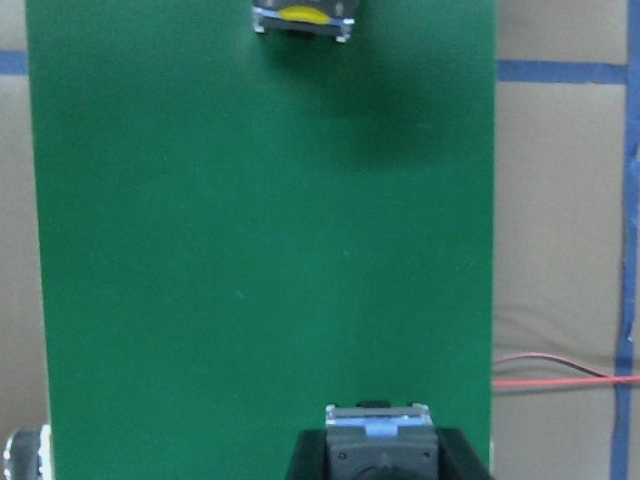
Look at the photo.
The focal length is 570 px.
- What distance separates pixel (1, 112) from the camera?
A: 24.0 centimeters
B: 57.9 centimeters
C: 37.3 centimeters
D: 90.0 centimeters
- A
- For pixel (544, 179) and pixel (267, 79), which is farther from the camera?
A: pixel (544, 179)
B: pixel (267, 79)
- A
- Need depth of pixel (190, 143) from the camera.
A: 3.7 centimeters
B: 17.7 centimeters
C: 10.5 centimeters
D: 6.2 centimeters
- B
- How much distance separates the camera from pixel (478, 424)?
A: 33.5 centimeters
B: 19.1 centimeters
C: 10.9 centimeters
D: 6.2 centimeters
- B
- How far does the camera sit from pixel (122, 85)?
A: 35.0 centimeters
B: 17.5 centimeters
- B
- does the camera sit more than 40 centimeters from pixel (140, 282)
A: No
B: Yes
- A
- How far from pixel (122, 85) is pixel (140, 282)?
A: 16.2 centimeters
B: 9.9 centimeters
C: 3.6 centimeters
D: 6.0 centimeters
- D
